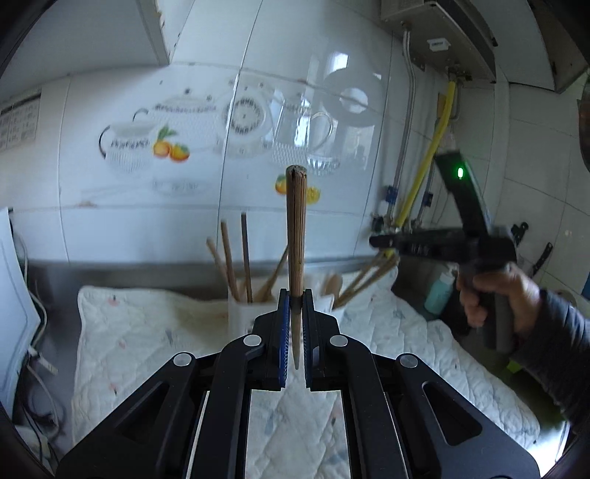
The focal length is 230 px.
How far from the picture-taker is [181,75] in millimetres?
262

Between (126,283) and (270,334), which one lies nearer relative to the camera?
(270,334)

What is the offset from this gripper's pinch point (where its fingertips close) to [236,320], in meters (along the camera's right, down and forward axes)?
(-0.082, 0.077, 0.156)

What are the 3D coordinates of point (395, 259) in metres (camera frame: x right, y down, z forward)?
(0.141, 0.031, 0.303)

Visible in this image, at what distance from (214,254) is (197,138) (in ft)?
0.688

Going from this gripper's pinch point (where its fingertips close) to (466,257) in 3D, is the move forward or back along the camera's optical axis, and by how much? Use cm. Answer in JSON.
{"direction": "forward", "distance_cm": 2.5}

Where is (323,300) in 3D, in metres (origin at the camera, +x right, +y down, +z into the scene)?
(0.039, 0.091, 0.325)

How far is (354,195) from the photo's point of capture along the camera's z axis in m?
0.498

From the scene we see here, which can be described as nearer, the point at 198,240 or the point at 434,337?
the point at 198,240

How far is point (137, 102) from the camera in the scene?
249 mm

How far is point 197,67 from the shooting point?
26.8 centimetres

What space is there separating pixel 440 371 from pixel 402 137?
556 mm

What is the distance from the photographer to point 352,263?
548 mm

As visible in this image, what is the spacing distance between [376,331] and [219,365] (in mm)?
478

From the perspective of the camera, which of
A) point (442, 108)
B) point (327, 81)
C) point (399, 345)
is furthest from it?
point (442, 108)

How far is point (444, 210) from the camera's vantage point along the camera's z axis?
0.632 m

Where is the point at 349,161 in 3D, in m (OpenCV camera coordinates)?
(0.112, -0.165, 0.459)

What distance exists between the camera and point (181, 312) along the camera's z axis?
0.380 m

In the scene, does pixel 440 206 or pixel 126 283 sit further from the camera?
pixel 440 206

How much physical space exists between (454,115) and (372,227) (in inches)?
16.30

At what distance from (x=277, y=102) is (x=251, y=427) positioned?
1.685 ft

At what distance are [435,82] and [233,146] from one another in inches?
24.64

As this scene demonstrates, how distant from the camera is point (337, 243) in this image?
53.1 cm

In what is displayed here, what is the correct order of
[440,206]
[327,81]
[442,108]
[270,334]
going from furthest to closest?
[440,206] > [442,108] > [327,81] > [270,334]

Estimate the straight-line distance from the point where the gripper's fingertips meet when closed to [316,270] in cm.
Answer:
38.0

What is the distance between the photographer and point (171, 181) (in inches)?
12.96

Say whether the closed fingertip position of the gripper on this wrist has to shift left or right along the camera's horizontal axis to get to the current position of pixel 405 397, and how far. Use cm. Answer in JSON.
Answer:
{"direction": "right", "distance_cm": 3.3}
